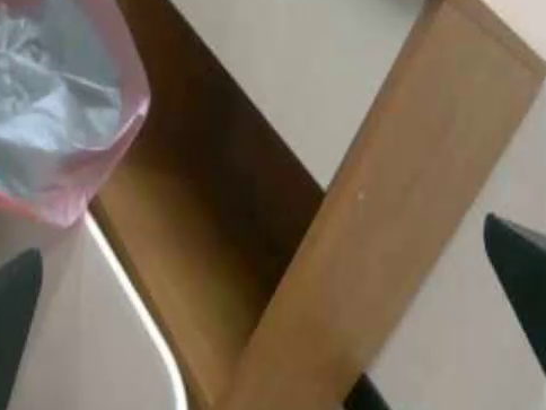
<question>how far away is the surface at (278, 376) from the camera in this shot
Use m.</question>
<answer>Around 0.599 meters.</answer>
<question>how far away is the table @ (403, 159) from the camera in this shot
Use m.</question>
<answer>Around 0.524 meters.</answer>
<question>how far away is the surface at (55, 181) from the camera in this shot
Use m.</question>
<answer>Around 0.271 meters.</answer>
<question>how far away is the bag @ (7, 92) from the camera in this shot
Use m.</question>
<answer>Around 0.280 meters.</answer>
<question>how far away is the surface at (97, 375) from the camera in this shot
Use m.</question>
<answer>Around 0.268 meters.</answer>
